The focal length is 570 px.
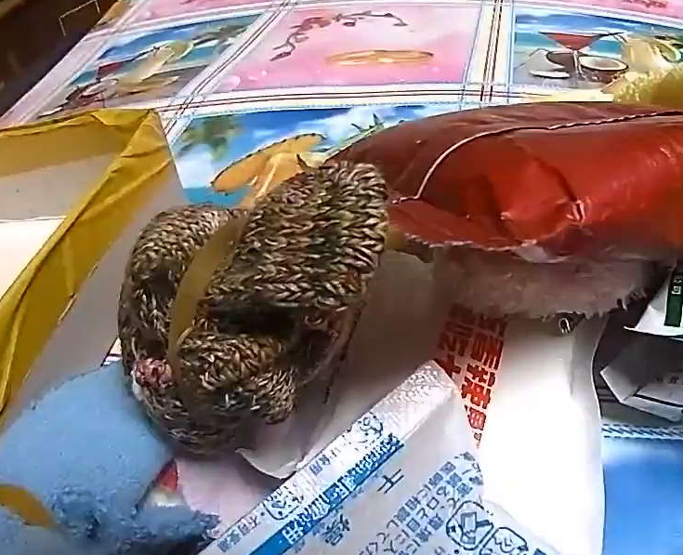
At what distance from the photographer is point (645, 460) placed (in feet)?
0.36

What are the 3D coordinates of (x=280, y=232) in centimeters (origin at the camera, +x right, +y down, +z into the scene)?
(-0.9, -0.7, 8.6)

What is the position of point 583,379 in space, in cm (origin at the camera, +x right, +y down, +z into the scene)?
(5.4, 2.2, 11.9)

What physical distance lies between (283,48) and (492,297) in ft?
0.81

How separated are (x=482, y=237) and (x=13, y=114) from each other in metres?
0.39

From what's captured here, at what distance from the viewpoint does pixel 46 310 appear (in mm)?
134

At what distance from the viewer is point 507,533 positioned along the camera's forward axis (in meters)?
0.07

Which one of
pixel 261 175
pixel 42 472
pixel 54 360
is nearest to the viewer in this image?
pixel 42 472

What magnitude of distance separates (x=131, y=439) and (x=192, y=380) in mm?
34

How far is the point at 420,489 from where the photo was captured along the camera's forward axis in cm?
8.3

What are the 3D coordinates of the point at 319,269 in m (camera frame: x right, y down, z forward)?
(-0.003, -0.001, 0.081)

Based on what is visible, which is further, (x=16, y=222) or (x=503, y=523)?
(x=16, y=222)

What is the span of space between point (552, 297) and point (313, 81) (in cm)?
19.3

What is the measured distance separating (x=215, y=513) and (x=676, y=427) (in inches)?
4.36

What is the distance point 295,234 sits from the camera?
8.4 centimetres

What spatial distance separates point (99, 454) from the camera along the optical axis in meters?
0.11

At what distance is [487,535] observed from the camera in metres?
0.07

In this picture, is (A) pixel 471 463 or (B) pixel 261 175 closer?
(A) pixel 471 463

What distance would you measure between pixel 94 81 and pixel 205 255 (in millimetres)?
318

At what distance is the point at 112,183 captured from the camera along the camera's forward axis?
0.16m

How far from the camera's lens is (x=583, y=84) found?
0.785 ft

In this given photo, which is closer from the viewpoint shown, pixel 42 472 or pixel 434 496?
pixel 434 496

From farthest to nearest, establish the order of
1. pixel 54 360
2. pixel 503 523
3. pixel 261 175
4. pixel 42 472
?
pixel 261 175
pixel 54 360
pixel 42 472
pixel 503 523
